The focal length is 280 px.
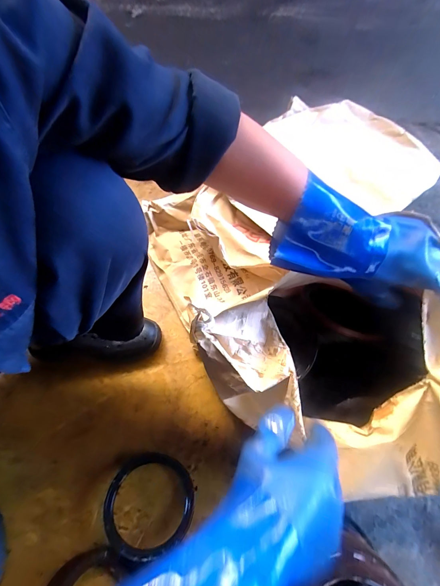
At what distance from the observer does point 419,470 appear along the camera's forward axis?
0.39 metres

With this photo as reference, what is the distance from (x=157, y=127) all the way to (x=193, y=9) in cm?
182.9

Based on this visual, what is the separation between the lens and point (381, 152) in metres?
0.87

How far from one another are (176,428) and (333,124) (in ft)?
3.08

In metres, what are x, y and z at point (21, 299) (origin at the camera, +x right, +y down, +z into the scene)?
(-0.152, 0.006, 0.211)

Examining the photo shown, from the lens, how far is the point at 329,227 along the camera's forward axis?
0.31 metres

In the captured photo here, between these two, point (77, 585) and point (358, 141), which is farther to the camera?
point (358, 141)

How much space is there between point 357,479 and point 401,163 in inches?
34.57

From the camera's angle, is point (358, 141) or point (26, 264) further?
point (358, 141)

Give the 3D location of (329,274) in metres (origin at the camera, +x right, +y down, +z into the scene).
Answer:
(0.133, -0.022, 0.336)

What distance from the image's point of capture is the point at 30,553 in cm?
42.2

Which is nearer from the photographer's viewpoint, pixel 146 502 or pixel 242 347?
pixel 242 347

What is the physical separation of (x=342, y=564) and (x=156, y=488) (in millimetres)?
303

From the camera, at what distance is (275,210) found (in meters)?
0.32

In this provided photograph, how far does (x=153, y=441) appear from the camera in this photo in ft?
1.65

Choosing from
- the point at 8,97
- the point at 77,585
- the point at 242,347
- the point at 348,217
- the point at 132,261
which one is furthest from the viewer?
the point at 77,585

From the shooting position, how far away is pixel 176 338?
60.8 cm

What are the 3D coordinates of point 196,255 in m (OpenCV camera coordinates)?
(-0.057, -0.088, 0.674)

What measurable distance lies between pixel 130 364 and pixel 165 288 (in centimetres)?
19.0

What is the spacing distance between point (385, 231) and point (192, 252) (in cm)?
44.5

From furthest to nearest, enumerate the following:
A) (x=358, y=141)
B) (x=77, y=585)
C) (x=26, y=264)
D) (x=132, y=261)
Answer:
(x=358, y=141)
(x=77, y=585)
(x=132, y=261)
(x=26, y=264)

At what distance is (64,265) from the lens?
0.22m

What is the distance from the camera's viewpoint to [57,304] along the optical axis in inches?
9.07
